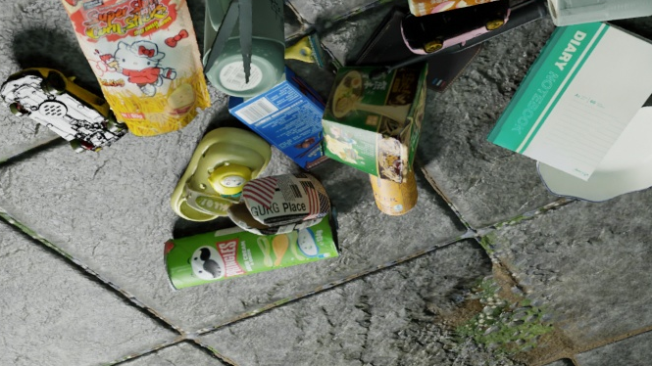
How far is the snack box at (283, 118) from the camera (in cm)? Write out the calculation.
Edges: (230, 96), (318, 164)
Actual span across the line of sight ~ 13.6 cm
Apparent span = sqrt((318 - 230)**2 + (164 - 96)**2) = 111 px
Focal length ~ 900 px
Distance from the camera = focal length * actual span / apparent span = 900 * 13.6 / 111 = 110.3 cm
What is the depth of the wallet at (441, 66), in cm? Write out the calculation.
Edges: (347, 64), (481, 47)
Actual span across the line of sight ~ 15.7 cm
Apparent span = sqrt((481 - 347)**2 + (64 - 47)**2) = 135 px
Distance from the camera = focal length * actual span / apparent span = 900 * 15.7 / 135 = 104.7 cm
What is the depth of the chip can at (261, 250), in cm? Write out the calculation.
Edges: (165, 267), (335, 233)
Actual span across the line of sight ~ 23.7 cm
Apparent span = sqrt((335 - 165)**2 + (267 - 233)**2) = 173 px
Distance from the camera = focal length * actual span / apparent span = 900 * 23.7 / 173 = 123.3 cm
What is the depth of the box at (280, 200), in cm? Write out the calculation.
Edges: (228, 211), (328, 195)
Actual span across the line of sight ~ 12.7 cm
Apparent span = sqrt((328 - 228)**2 + (211 - 195)**2) = 101 px
Distance from the camera = focal length * actual span / apparent span = 900 * 12.7 / 101 = 113.2 cm
